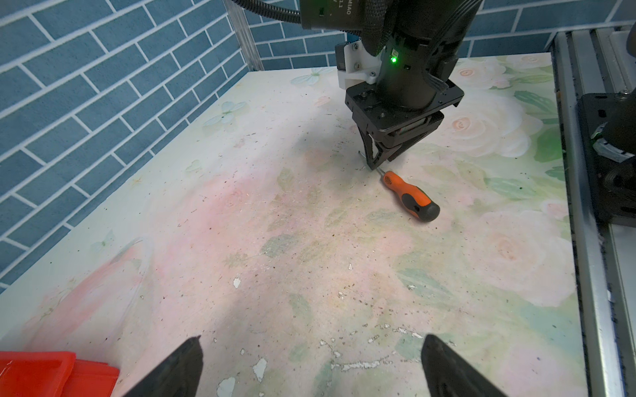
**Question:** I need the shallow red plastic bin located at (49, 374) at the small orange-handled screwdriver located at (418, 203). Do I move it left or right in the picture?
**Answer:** Right

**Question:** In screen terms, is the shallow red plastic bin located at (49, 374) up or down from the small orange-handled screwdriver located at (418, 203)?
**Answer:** Down

